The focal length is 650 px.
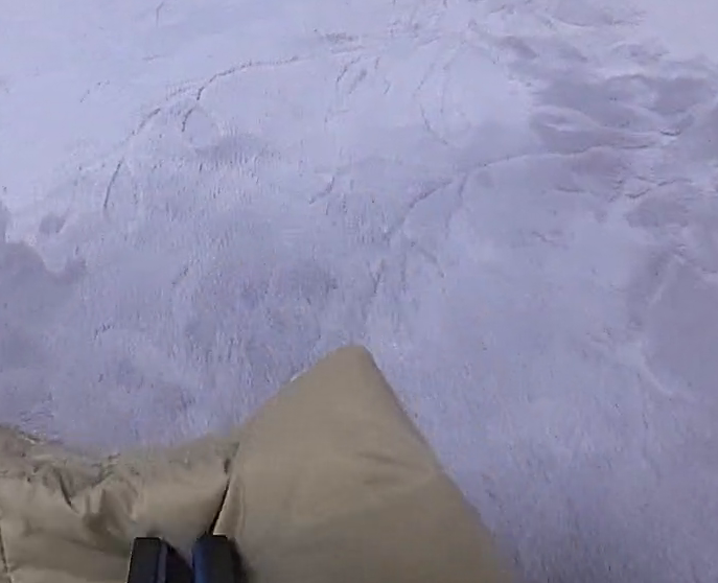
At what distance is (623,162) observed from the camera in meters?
0.17

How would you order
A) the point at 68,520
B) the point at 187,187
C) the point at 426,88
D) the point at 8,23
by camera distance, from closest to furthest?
the point at 68,520, the point at 187,187, the point at 426,88, the point at 8,23

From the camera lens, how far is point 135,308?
14.0 cm

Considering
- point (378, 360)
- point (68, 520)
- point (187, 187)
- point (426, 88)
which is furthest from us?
point (426, 88)

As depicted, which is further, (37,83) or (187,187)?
(37,83)

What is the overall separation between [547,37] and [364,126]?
3.41 inches

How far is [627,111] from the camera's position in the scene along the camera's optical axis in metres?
0.18

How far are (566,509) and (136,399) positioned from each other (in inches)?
3.74

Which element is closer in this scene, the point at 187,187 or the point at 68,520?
the point at 68,520

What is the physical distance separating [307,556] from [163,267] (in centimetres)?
7.6

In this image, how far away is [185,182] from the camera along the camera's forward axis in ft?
0.54

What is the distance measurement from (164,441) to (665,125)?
0.566ft

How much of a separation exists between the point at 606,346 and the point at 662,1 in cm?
17.1

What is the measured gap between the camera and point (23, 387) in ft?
0.43

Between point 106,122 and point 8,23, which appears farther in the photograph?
point 8,23

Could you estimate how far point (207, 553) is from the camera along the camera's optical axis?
10.3 cm

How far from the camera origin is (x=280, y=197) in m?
0.16

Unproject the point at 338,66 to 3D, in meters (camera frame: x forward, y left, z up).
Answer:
(0.199, 0.003, 0.073)

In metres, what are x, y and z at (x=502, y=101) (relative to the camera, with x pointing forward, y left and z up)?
(0.186, -0.046, 0.058)

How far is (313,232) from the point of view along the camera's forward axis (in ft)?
0.51

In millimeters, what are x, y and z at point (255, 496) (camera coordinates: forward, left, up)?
(117, 19, -40)

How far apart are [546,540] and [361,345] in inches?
2.25

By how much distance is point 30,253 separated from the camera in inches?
5.73
